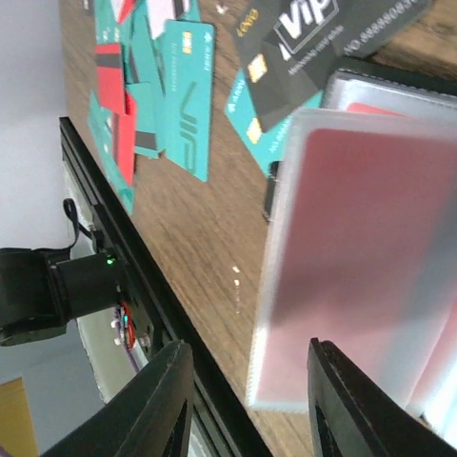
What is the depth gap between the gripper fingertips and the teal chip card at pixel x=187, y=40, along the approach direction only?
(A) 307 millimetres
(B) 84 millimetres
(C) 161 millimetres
(C) 161 millimetres
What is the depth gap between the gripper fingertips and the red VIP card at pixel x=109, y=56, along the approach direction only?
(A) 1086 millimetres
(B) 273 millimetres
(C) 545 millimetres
(B) 273 millimetres
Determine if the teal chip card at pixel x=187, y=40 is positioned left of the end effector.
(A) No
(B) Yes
(B) Yes
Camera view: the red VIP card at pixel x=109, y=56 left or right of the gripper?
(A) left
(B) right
(A) left
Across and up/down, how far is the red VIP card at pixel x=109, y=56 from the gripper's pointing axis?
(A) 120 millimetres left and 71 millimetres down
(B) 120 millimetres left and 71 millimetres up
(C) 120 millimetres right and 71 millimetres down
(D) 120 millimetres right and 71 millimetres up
(B) 120 millimetres left and 71 millimetres up
